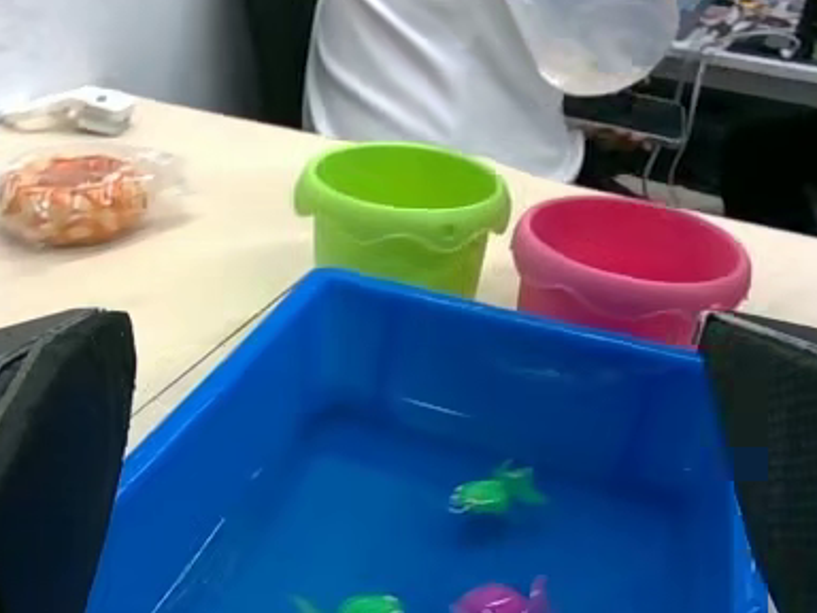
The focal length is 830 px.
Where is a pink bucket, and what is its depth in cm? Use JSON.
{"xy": [575, 273], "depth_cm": 34.9}
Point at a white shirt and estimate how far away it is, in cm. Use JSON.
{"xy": [418, 58], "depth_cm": 87.4}
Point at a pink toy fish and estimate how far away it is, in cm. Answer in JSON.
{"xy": [494, 607], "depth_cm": 27.1}
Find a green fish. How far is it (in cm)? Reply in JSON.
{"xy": [494, 494], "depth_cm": 32.3}
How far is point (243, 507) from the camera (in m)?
0.308
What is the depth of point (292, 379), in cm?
33.3
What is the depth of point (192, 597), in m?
0.272
